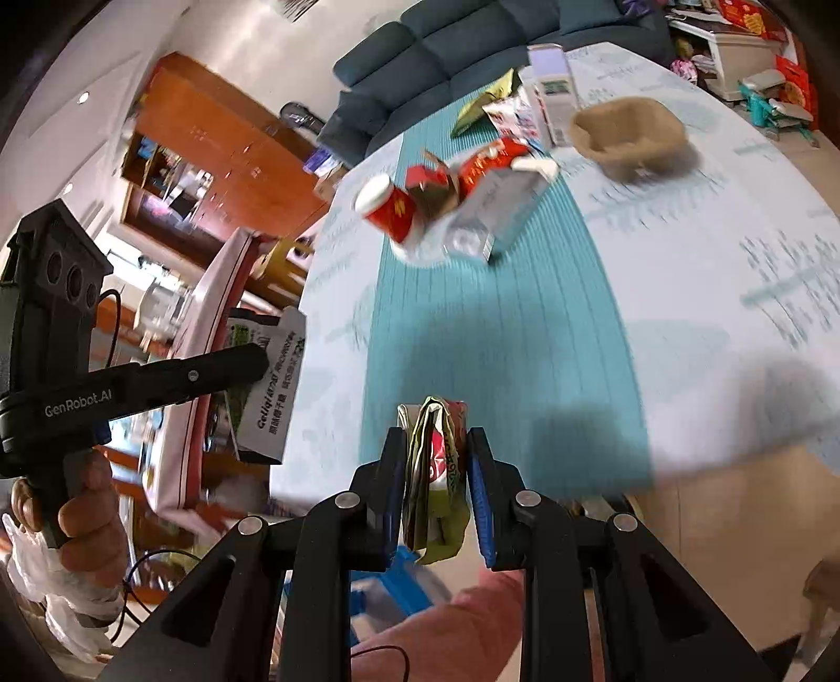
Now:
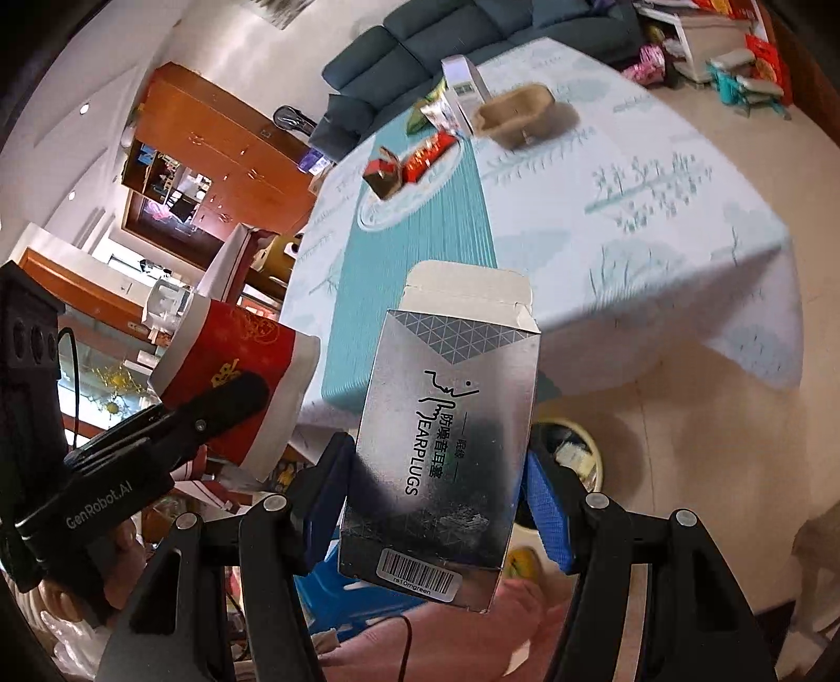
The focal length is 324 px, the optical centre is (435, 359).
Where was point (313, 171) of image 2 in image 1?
[319, 172]
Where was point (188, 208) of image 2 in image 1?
[188, 205]
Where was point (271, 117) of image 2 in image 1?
[277, 113]
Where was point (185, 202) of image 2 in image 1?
[184, 199]
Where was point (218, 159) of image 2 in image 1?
[220, 155]
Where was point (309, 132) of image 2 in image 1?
[317, 130]
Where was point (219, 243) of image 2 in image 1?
[219, 243]
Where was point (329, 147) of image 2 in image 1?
[338, 147]
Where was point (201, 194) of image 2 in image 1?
[202, 191]
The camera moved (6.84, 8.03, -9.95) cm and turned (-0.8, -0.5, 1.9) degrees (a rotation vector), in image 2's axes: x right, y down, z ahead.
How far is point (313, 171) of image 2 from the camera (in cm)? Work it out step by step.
Match in image 1: (319, 172)
Lens distortion: too large to triangulate
Depth ≈ 220.3 cm
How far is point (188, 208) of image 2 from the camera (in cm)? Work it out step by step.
Match in image 1: (188, 205)
Lens distortion: too large to triangulate
Depth ≈ 251.9 cm
